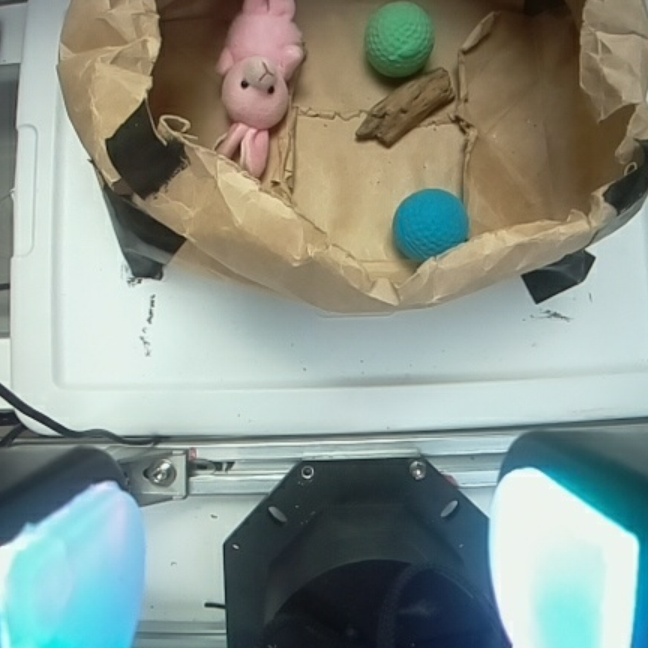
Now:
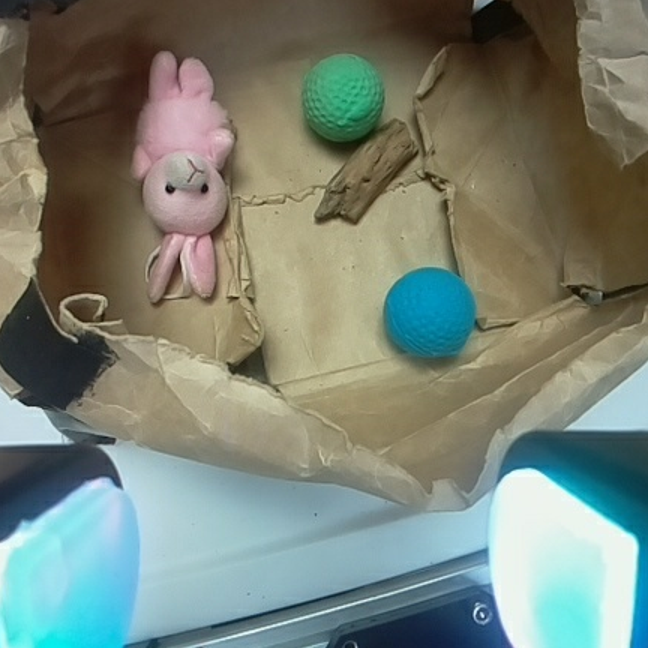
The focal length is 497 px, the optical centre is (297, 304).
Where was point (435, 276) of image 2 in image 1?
[440, 195]
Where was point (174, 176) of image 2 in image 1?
[250, 73]
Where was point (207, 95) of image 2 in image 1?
[288, 16]
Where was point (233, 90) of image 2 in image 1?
[311, 19]
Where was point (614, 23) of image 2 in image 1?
[613, 4]
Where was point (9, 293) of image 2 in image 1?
[125, 110]
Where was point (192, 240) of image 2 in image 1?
[253, 131]
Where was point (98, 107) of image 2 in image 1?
[199, 13]
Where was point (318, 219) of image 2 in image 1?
[358, 137]
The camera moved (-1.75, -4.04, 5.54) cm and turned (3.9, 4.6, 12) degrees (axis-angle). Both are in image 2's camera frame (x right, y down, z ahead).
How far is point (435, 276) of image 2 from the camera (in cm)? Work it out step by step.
In image 1: (440, 195)
Lens distortion: small
Corrected for the turn = (440, 195) rotated by (-3.9, -4.6, -12) degrees = (375, 209)
Disparity in y = 209 − 276 = -67 px
Pixels from centre = 209 − 304 = -95 px
Depth = (focal length × move down − pixels from centre × move ahead) / disparity = (497 × (-4.04) − (-95) × 5.54) / (-67) = (-2007.88 − (-526.3)) / (-67) = -1481.58 / (-67) = 22.1 cm
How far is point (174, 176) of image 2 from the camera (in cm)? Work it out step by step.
In image 1: (250, 73)
Lens distortion: small
Corrected for the turn = (250, 73) rotated by (-3.9, -4.6, -12) degrees = (168, 128)
Disparity in y = 128 − 176 = -48 px
Pixels from centre = 128 − 304 = -176 px
Depth = (focal length × move down − pixels from centre × move ahead) / disparity = (497 × (-4.04) − (-176) × 5.54) / (-48) = (-2007.88 − (-975.04)) / (-48) = -1032.84 / (-48) = 21.5 cm
